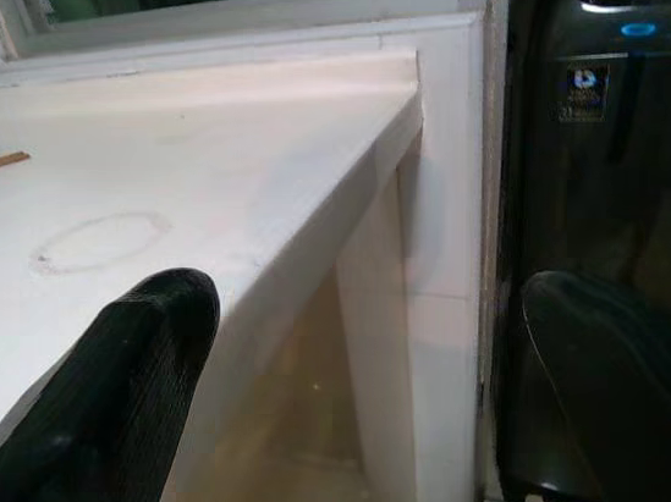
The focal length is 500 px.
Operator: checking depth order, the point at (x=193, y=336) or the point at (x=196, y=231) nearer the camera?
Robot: the point at (x=193, y=336)
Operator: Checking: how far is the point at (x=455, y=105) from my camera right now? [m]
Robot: 0.461 meters
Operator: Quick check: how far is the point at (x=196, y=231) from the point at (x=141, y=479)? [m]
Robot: 0.189 meters
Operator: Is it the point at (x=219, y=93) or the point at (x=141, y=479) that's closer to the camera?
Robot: the point at (x=141, y=479)
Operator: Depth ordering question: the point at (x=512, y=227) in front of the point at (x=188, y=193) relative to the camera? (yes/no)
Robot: no
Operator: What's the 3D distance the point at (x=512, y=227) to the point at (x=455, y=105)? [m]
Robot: 0.277 meters
